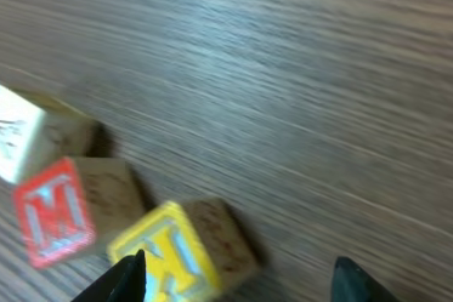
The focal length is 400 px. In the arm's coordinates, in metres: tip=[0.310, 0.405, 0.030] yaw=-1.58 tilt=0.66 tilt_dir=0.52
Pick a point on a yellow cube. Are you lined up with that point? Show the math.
Yellow cube: pixel (177, 257)
Where the gripper would land if lowered vertically: (281, 249)
Offset right in the image ≈ -0.023 m
Offset up in the image ≈ 0.001 m
Image right, in the arm's axes = (cos(yaw), sin(yaw)) = (cos(-1.58), sin(-1.58)) = (-0.009, -1.000)
Image up, in the arm's axes = (-sin(yaw), cos(yaw)) = (1.000, -0.009)
Move = offset right * image right + offset up * image up = -0.023 * (-0.009, -1.000) + 0.001 * (1.000, -0.009) = (0.001, 0.023) m
Target = tip + move = (0.310, 0.405) + (0.001, 0.023) = (0.311, 0.428) m
Distance to move = sqrt(0.001^2 + 0.023^2) = 0.023 m
Lined up (within 0.02 m)? 0.023 >= 0.02, so no
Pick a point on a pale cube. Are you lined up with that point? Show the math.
Pale cube: pixel (12, 132)
Where the gripper would land if lowered vertically: (281, 249)
Offset right in the image ≈ -0.094 m
Offset up in the image ≈ 0.040 m
Image right, in the arm's axes = (cos(yaw), sin(yaw)) = (cos(-1.58), sin(-1.58)) = (-0.009, -1.000)
Image up, in the arm's axes = (-sin(yaw), cos(yaw)) = (1.000, -0.009)
Move = offset right * image right + offset up * image up = -0.094 * (-0.009, -1.000) + 0.040 * (1.000, -0.009) = (0.041, 0.094) m
Target = tip + move = (0.310, 0.405) + (0.041, 0.094) = (0.351, 0.499) m
Distance to move = sqrt(0.041^2 + 0.094^2) = 0.103 m
Lined up (within 0.02 m)? 0.103 >= 0.02, so no
